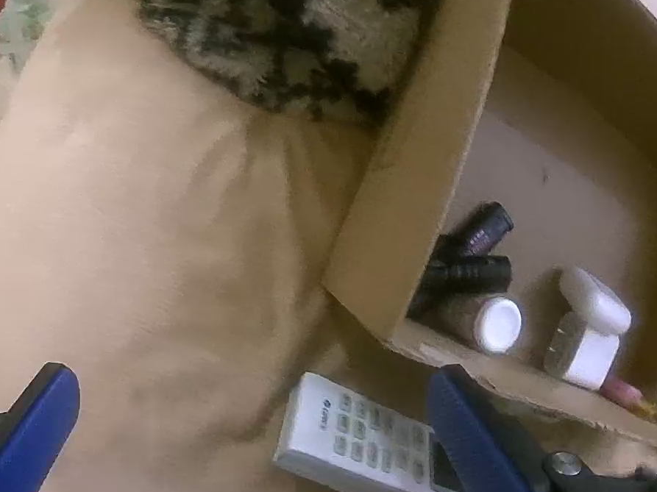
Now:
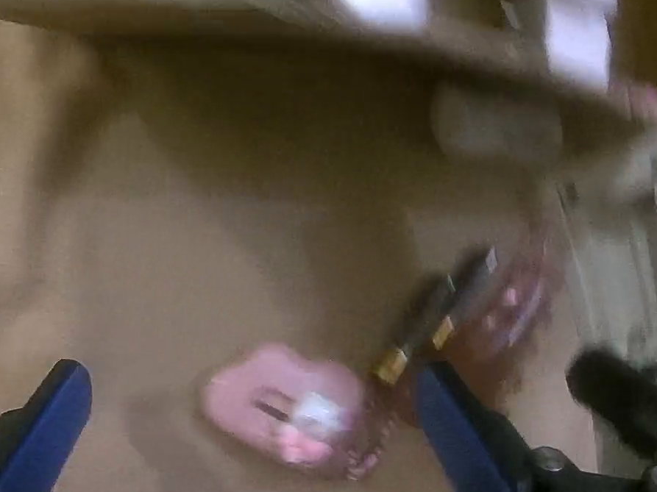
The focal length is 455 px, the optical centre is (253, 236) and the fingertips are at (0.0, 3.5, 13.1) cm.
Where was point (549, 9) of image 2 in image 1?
[585, 334]
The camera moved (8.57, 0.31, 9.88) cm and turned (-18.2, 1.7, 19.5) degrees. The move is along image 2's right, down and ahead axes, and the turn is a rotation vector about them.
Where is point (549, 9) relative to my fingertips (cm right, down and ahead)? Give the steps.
In image 1: (585, 334)
Lens distortion: too large to triangulate
Depth: about 12.8 cm
Right of the camera: about 11.1 cm
Down from the camera: about -8.6 cm
From the fingertips = (right, down, depth) - fingertips = (11.1, -8.6, 12.8) - (0.0, 3.5, 13.1) = (11.1, -12.1, -0.3) cm
Would closing now pinch that exact spot? no
